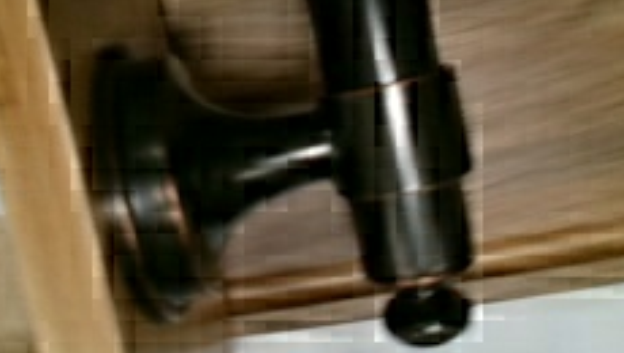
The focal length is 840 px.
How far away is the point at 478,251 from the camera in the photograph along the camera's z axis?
223 mm

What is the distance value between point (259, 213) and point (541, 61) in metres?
0.083

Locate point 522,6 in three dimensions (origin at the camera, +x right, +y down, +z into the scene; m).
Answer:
(0.053, -0.043, 0.210)

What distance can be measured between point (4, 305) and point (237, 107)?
0.089m

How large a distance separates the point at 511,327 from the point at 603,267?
35 mm

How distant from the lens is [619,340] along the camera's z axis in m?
0.245

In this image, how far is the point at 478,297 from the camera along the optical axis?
0.226 metres

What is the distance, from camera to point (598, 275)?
0.224 meters

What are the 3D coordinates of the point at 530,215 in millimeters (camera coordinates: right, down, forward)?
(57, 10, 221)

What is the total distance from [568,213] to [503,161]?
0.022 metres

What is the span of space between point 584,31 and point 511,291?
71mm

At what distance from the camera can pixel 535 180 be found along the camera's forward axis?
219 mm

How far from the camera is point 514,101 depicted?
0.215 m

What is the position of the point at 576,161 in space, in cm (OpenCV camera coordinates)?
(6.9, -0.4, 21.8)

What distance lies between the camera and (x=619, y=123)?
215 millimetres

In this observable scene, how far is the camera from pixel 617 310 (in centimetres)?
24.3

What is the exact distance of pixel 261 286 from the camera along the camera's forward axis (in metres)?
0.227
